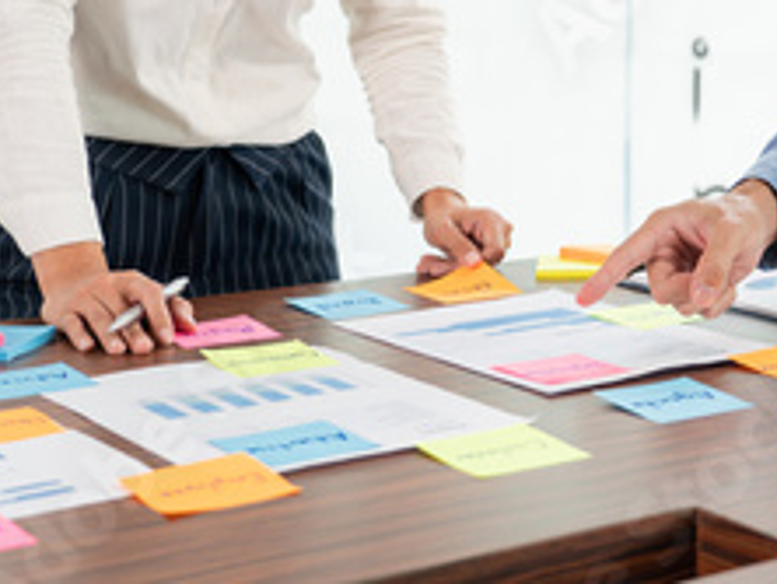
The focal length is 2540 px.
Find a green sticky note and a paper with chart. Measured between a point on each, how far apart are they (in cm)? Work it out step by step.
Green sticky note: pixel (502, 452), depth ≈ 136.6 cm
Paper with chart: pixel (278, 410), depth ≈ 144.9 cm
Gap across the image ≈ 13.4 cm
Depth gap = 144.9 − 136.6 = 8.3 cm
Distance = √(gap across the image² + depth gap²) = √(13.4² + 8.3²) = 15.8 cm
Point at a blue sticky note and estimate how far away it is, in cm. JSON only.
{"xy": [299, 445], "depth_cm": 136.9}
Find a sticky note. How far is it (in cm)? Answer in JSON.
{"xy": [208, 484], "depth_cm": 129.4}
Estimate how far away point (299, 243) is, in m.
2.073
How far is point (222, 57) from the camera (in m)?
1.979
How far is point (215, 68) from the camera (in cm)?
197.2
